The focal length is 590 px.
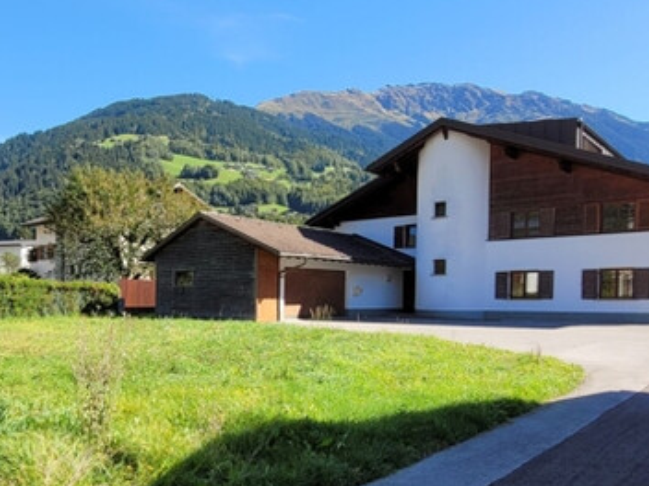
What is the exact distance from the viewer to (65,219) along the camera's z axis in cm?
3358

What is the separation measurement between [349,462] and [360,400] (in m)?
2.04

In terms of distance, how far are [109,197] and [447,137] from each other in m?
18.7

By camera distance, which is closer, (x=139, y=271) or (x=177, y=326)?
(x=177, y=326)

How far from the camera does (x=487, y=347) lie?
14.5 metres

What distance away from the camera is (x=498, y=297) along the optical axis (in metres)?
30.8

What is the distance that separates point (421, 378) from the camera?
863cm

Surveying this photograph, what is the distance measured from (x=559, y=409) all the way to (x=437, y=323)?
19.2m

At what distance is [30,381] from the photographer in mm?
6699

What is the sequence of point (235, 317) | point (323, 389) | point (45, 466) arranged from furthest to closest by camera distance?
point (235, 317) > point (323, 389) > point (45, 466)

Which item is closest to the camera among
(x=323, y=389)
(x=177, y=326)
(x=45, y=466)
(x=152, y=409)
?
(x=45, y=466)

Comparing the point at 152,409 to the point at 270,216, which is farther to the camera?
the point at 270,216

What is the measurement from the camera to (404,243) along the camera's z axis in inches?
1362

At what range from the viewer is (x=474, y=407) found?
7073mm

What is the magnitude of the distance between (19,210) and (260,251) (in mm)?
60795

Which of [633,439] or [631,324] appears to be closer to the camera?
[633,439]

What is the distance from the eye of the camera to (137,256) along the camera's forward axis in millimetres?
34935

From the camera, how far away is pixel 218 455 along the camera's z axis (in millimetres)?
4294

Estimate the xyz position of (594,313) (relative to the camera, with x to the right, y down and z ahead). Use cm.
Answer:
(1163, 332, 2847)

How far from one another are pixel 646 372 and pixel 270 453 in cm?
907

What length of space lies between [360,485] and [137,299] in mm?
28567

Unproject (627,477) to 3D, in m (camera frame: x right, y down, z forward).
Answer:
(2.37, 1.89, 5.02)

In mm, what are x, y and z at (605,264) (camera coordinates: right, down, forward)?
(12046, 1138, 28713)
